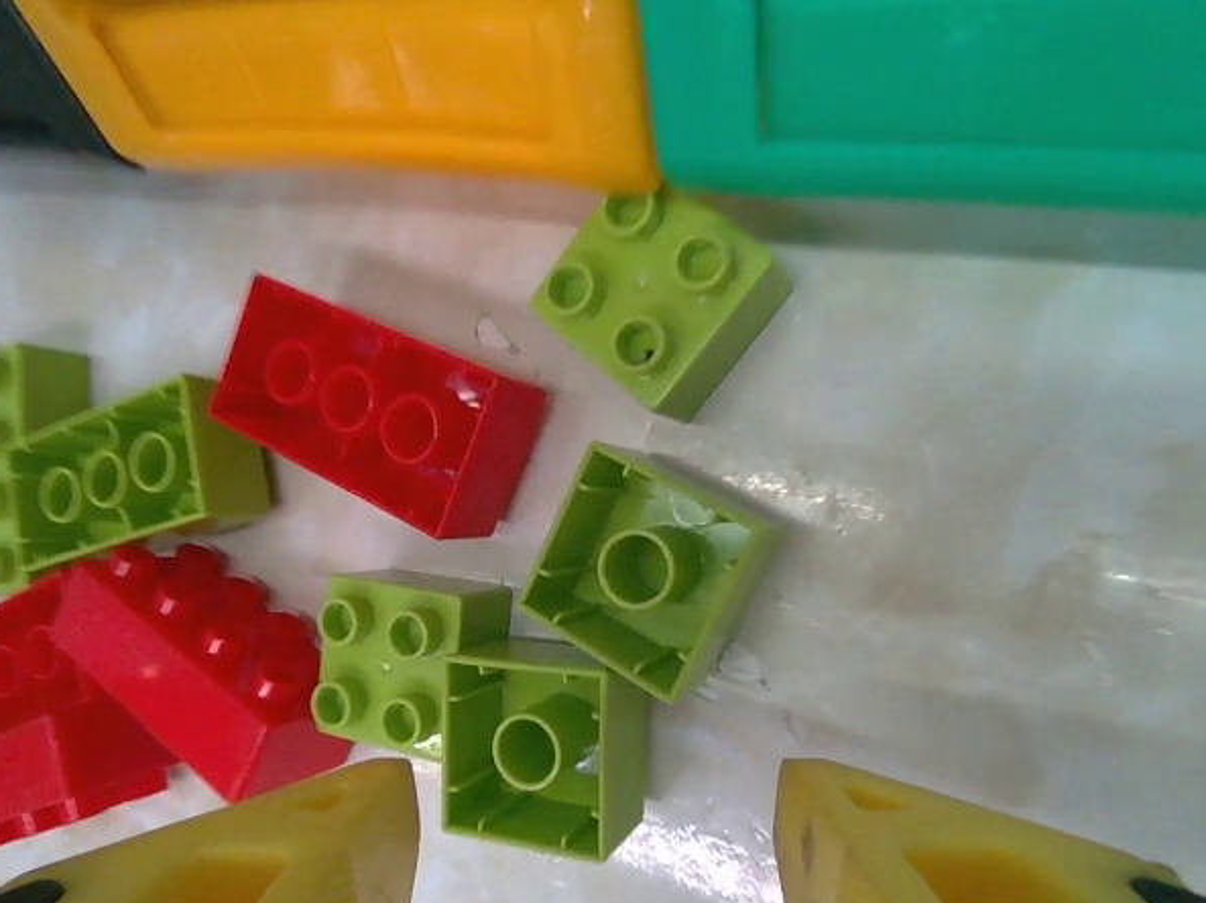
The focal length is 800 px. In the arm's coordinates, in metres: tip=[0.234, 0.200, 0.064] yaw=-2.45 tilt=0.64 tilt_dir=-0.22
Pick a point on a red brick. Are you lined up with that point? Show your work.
Red brick: pixel (379, 407)
Going straight down, the gripper lands at: (725, 703)
Gap right in the image ≈ -0.060 m
Gap up in the image ≈ 0.055 m
Image right, in the arm's axes = (cos(yaw), sin(yaw)) = (cos(-2.45), sin(-2.45)) = (-0.770, -0.638)
Image up, in the arm's axes = (-sin(yaw), cos(yaw)) = (0.638, -0.770)
Move = gap right × image right + gap up × image up = -0.060 × (-0.770, -0.638) + 0.055 × (0.638, -0.770) = (0.081, -0.004) m
Target = tip + move = (0.234, 0.200) + (0.081, -0.004) = (0.315, 0.196) m
Length of the move = √(0.081² + (-0.004)²) = 0.081 m
Lined up (within 0.02 m)? 0.081 ≥ 0.02, so no
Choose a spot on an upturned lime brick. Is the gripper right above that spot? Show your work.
Upturned lime brick: pixel (647, 572)
Going straight down, the gripper lands at: (725, 703)
Gap right in the image ≈ -0.009 m
Gap up in the image ≈ 0.024 m
Image right, in the arm's axes = (cos(yaw), sin(yaw)) = (cos(-2.45), sin(-2.45)) = (-0.770, -0.638)
Image up, in the arm's axes = (-sin(yaw), cos(yaw)) = (0.638, -0.770)
Move = gap right × image right + gap up × image up = -0.009 × (-0.770, -0.638) + 0.024 × (0.638, -0.770) = (0.022, -0.013) m
Target = tip + move = (0.234, 0.200) + (0.022, -0.013) = (0.256, 0.187) m
Length of the move = √(0.022² + (-0.013)²) = 0.026 m
Lined up (within 0.02 m)? 0.026 ≥ 0.02, so no
